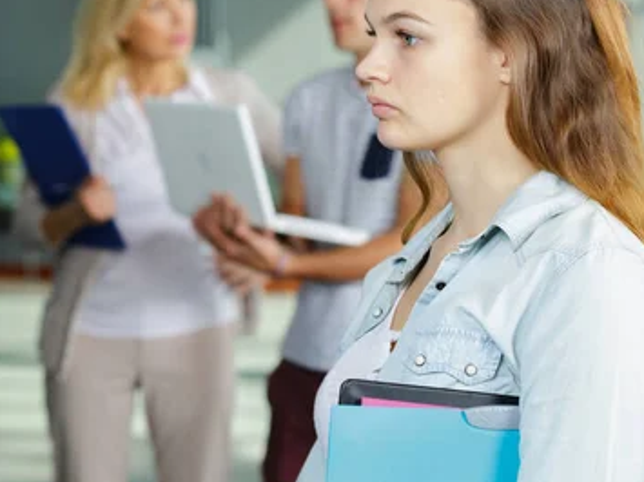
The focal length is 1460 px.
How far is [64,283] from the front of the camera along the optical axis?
128 inches

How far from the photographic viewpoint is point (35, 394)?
270 inches

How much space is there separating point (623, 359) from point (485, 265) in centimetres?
20

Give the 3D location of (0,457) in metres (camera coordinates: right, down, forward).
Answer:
(-1.21, 0.82, 5.48)

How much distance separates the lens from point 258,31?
413 inches

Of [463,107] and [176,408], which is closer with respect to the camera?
[463,107]

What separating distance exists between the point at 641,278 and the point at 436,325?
201 mm

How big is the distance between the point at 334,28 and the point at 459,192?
1515mm

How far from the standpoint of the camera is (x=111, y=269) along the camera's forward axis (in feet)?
10.7

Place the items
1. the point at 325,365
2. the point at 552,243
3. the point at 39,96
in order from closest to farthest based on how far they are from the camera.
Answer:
the point at 552,243 → the point at 325,365 → the point at 39,96

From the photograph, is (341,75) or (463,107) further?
(341,75)

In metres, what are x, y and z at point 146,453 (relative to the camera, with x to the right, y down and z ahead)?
(-0.68, 0.82, 5.59)

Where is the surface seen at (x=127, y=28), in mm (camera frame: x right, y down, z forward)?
(-442, -485, 3292)

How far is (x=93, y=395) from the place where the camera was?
3210 mm

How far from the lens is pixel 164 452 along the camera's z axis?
11.0 ft

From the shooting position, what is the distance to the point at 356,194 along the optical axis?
2.93 m

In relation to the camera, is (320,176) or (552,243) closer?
(552,243)

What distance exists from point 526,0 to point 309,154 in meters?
1.62

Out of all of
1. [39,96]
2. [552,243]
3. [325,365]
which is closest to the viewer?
[552,243]

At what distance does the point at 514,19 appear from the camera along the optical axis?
1385 millimetres

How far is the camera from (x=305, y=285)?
2.98 m

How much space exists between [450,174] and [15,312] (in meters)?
8.13

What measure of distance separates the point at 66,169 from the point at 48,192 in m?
0.11
